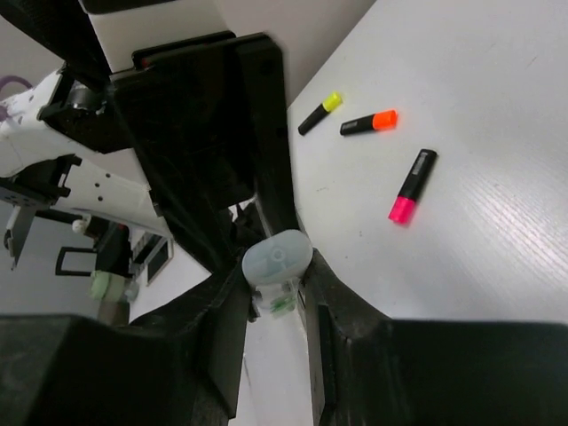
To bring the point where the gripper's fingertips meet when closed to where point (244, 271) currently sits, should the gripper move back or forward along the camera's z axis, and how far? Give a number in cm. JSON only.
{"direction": "back", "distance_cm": 2.9}

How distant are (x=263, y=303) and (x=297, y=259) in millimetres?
31

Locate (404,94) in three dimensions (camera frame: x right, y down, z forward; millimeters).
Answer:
(174, -179, 536)

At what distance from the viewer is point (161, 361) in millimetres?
49

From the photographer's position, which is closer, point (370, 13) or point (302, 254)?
point (302, 254)

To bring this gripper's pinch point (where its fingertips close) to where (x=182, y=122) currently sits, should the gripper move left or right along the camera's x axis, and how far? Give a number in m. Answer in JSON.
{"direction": "left", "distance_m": 0.047}

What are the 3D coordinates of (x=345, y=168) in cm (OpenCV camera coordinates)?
(8.9, -7.0, 57.7)

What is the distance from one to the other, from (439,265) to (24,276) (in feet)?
6.90

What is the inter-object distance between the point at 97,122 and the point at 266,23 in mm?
540

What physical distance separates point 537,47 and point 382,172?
9.27 inches

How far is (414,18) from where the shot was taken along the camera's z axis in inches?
22.75

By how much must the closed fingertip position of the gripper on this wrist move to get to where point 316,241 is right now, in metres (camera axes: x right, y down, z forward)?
(0.046, 0.032, 0.419)

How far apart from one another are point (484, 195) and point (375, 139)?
0.20 m

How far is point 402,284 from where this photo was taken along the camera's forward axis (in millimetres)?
432

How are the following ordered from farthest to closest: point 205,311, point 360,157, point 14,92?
1. point 14,92
2. point 360,157
3. point 205,311

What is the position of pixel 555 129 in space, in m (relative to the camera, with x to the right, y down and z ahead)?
(0.280, -0.086, 0.366)

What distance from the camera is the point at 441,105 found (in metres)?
0.48

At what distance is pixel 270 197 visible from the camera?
186 millimetres

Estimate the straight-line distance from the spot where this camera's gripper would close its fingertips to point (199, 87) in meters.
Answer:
0.09

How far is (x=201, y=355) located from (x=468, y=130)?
1.513ft

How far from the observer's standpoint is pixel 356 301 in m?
0.09

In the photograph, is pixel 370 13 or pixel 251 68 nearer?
pixel 251 68

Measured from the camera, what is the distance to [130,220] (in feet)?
1.74

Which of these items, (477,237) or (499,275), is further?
(477,237)

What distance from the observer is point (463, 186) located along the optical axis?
0.42 meters

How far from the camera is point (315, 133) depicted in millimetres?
668

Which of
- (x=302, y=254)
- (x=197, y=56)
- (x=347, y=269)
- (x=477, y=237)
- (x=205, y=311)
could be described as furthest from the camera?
(x=347, y=269)
